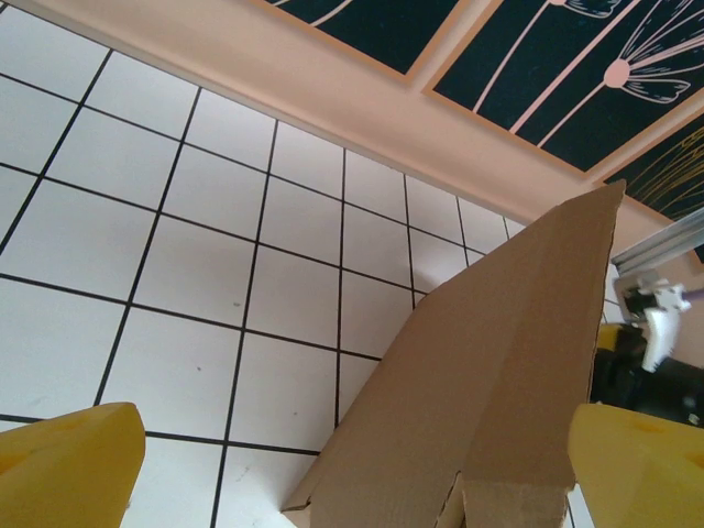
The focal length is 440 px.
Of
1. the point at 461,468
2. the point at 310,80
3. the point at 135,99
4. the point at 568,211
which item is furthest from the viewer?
the point at 310,80

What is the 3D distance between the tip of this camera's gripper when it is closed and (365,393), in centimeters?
33.2

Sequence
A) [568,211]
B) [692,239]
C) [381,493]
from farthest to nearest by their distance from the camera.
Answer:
[692,239] > [568,211] > [381,493]

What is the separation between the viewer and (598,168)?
686 millimetres

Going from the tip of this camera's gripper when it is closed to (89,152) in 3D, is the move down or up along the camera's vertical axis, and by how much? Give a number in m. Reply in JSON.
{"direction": "up", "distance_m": 0.144}

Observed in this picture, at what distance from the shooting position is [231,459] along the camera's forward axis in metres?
0.346

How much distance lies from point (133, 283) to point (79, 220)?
74 millimetres

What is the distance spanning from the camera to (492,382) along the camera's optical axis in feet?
0.783

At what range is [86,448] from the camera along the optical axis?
0.247ft

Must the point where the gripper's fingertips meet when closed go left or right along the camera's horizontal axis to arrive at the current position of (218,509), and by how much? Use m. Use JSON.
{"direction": "left", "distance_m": 0.100}

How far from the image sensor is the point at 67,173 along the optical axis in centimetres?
39.3

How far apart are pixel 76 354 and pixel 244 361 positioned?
13.1 centimetres

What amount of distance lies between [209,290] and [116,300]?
7.9cm

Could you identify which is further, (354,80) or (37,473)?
(354,80)

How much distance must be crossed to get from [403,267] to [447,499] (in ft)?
1.200

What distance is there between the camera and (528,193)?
0.732 meters

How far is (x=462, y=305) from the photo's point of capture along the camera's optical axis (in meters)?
0.374

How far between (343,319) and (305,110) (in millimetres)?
305

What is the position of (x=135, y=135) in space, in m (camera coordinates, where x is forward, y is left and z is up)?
(0.448, 0.222, 0.135)

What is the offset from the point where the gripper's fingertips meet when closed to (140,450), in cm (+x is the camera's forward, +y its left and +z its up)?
(0.0, 4.7, -0.6)

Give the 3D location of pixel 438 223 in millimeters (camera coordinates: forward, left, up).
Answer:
(627, -127, 61)

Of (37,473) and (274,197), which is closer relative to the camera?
(37,473)

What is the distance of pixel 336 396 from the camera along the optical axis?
0.418m

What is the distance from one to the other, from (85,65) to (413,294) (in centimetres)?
44.4

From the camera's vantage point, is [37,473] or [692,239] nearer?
[37,473]

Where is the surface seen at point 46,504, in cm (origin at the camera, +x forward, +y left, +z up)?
(6.6, 4.7, -3.7)

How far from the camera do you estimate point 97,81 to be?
0.457m
